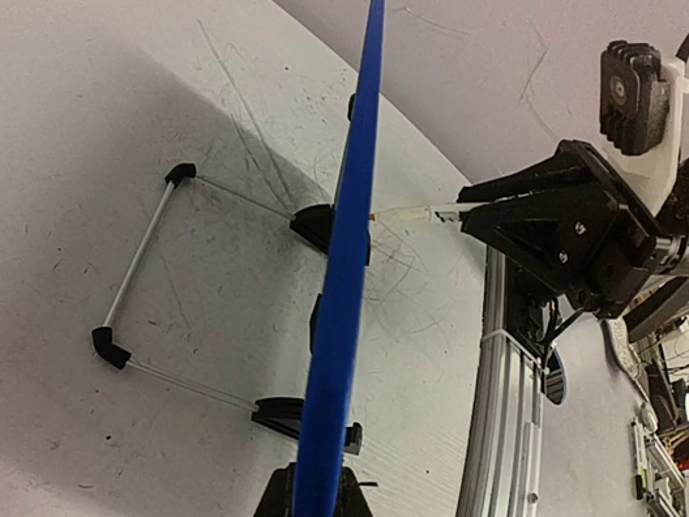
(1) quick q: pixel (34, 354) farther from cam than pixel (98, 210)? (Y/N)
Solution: N
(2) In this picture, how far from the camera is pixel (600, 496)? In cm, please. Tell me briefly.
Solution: Maybe 48.5 cm.
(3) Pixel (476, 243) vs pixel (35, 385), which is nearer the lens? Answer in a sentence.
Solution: Pixel (35, 385) sits closer.
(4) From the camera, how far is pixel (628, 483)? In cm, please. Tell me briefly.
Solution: Looks like 56.7 cm.
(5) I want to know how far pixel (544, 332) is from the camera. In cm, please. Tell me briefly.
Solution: Maybe 53.4 cm.
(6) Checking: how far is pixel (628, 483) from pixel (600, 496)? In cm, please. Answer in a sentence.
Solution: They're about 14.6 cm apart.
